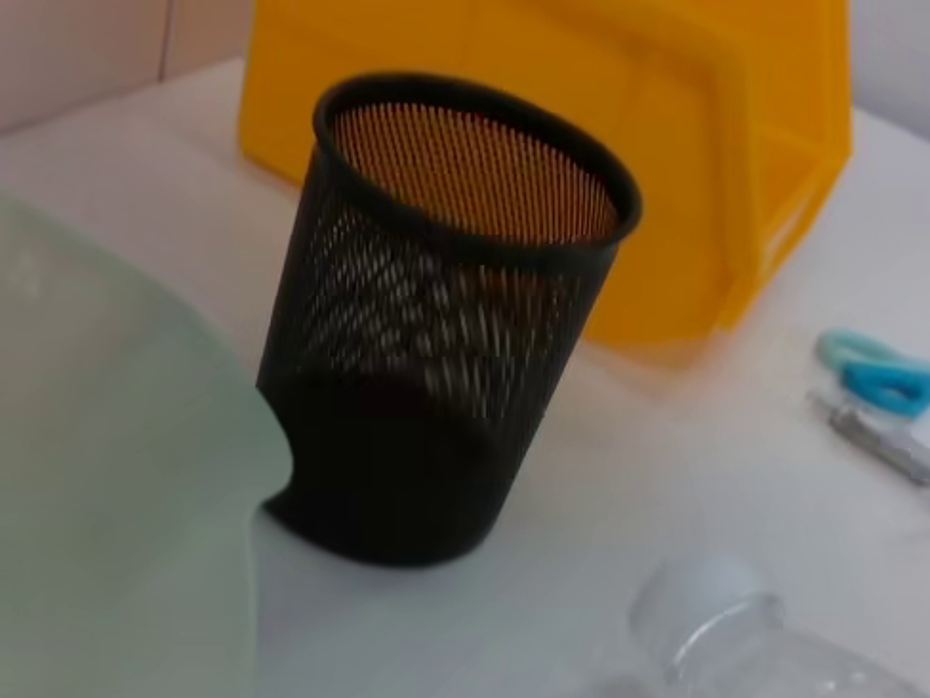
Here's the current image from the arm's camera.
the pen holder width (cm) = 7.6
the pen holder-the yellow bin closer to camera = pen holder
point-to-point distance the yellow bin at (715, 90)–the scissors at (889, 380) (cm) = 16.2
